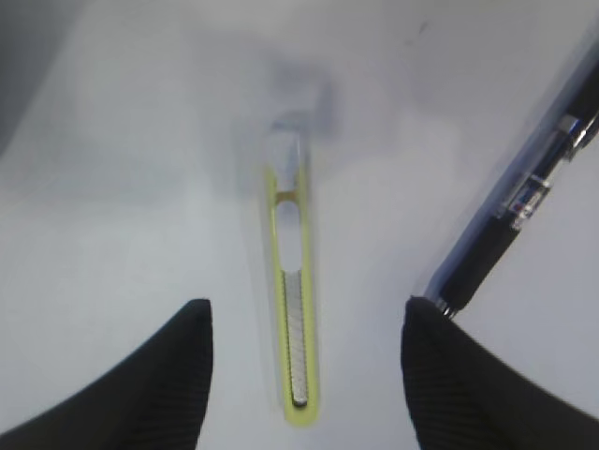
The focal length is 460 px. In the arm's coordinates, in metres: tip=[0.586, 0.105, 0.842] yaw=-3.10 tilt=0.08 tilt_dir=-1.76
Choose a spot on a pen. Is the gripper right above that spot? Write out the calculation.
Pen: at (575, 130)
Spot straight below the gripper: (304, 250)
Error right in the image ≈ 0.096 m
Error up in the image ≈ 0.045 m
Image right, in the arm's axes = (cos(yaw), sin(yaw)) = (cos(-3.10), sin(-3.10)) = (-0.999, -0.042)
Image up, in the arm's axes = (-sin(yaw), cos(yaw)) = (0.042, -0.999)
Move = error right * image right + error up * image up = 0.096 * (-0.999, -0.042) + 0.045 * (0.042, -0.999) = (-0.094, -0.049) m
Goal = tip + move = (0.586, 0.105) + (-0.094, -0.049) = (0.492, 0.056) m
Length of the move = sqrt((-0.094)^2 + (-0.049)^2) = 0.106 m
Lined up (within 0.02 m)? 0.106 >= 0.02, so no
